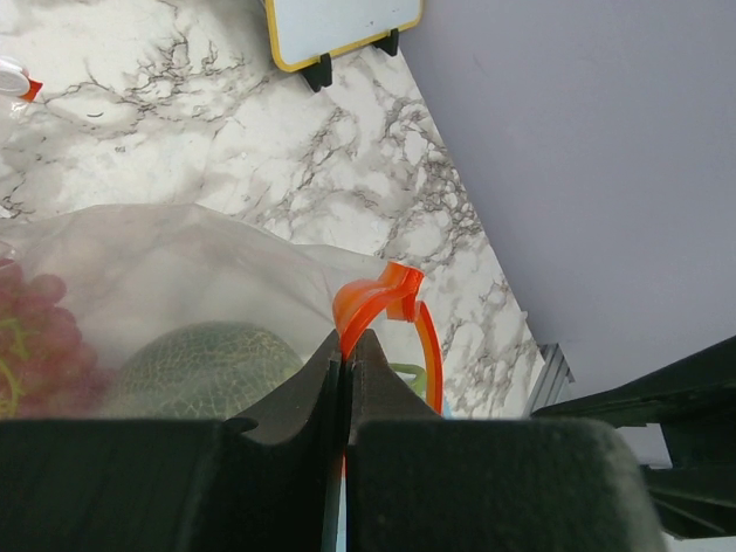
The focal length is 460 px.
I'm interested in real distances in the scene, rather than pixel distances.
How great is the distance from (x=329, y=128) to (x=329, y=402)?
0.461 m

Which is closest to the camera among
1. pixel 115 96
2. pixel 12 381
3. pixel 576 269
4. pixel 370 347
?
pixel 370 347

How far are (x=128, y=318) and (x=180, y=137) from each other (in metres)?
0.154

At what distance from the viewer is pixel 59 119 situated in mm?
318

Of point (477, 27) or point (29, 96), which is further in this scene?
point (477, 27)

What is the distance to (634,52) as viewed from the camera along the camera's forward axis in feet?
1.735

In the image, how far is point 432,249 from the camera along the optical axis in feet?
1.988

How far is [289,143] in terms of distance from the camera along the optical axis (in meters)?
0.461

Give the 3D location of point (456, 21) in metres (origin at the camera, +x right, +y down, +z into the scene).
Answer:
(0.119, -0.341, 0.612)

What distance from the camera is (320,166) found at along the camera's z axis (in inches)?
19.14

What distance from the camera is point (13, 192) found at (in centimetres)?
29.2

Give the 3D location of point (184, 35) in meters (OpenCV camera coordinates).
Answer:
(-0.159, -0.208, 0.397)

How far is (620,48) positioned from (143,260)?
56.4cm

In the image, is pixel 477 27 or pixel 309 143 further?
pixel 477 27

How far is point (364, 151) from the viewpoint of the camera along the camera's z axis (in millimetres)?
540

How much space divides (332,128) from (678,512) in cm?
44.5

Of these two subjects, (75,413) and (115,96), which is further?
(115,96)

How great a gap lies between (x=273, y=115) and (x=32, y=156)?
0.695ft

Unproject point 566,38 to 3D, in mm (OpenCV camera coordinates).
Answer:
(243, -291, 556)

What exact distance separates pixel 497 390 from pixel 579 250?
0.808 ft

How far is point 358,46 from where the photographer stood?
0.562 m

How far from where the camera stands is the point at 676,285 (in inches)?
25.38

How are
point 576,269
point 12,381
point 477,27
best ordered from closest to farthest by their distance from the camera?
point 12,381 < point 477,27 < point 576,269
